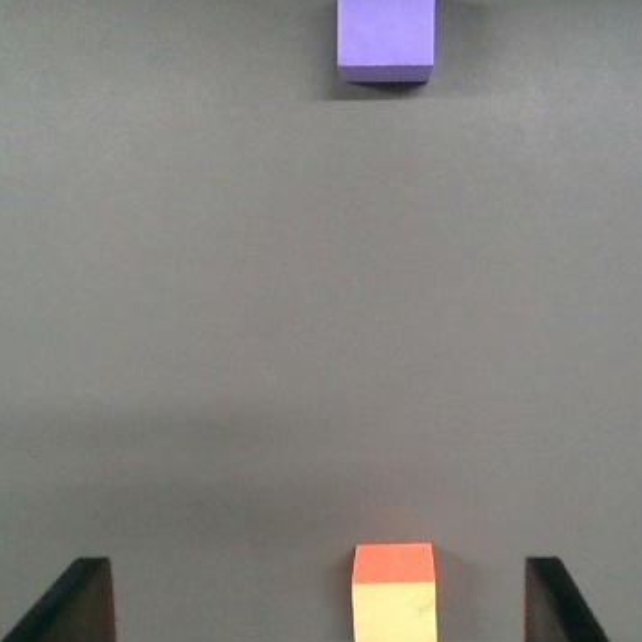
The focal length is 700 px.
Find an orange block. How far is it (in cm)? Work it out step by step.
Location: (394, 604)
Edges: (350, 602), (436, 602)
Span in pixels = 436 - 350 = 86 px
Physical span ~ 6.0 cm
Distance from the camera = focal length * physical span / span in pixels = 700 * 6.0 / 86 = 48.8 cm
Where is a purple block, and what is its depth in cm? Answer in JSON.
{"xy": [387, 22], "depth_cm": 45.0}
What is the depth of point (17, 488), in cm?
56.7
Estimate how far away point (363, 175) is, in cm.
51.0
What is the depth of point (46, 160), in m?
0.521
